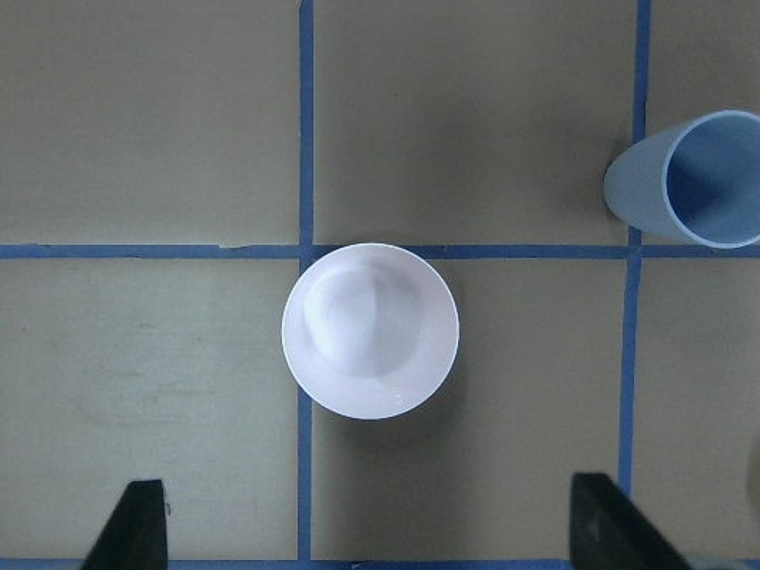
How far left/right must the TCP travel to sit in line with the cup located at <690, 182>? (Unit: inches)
Right by 9.8 in
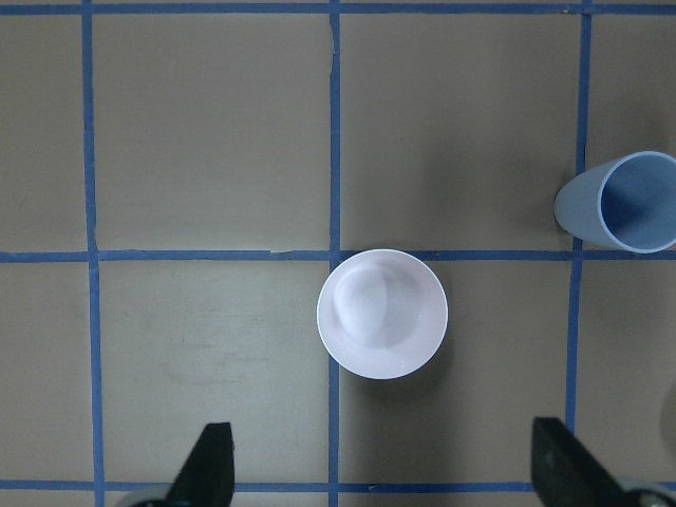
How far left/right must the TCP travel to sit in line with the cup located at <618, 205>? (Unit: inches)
Right by 9.8 in
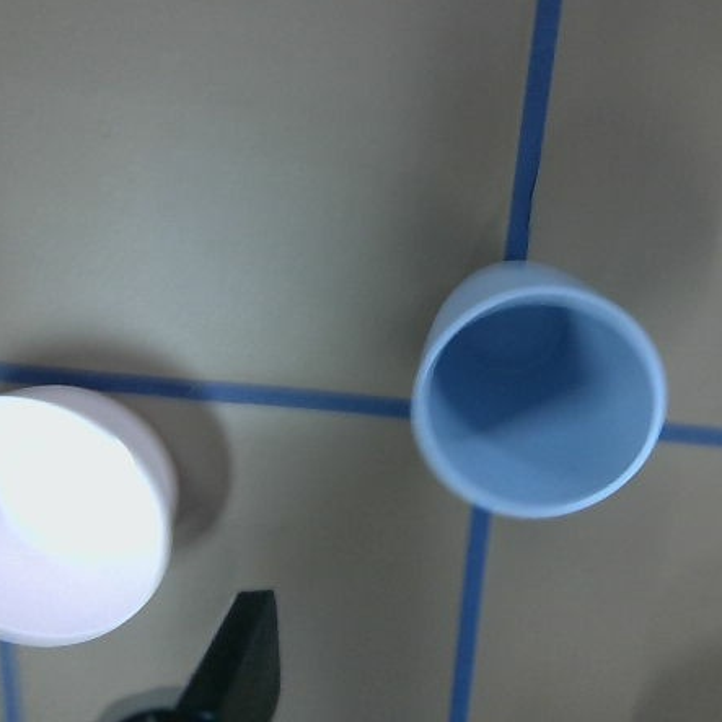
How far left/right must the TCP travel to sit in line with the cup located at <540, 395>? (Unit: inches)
Right by 1.1 in
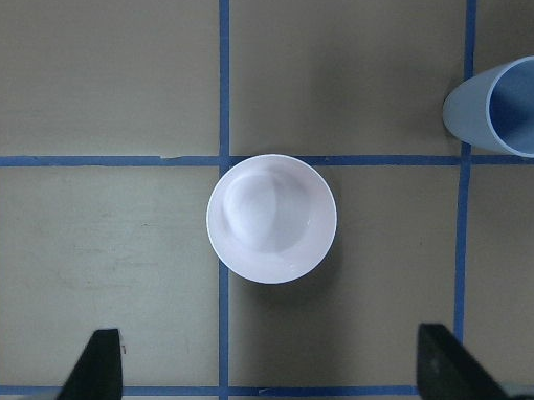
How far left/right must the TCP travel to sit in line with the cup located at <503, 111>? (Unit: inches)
Right by 9.8 in
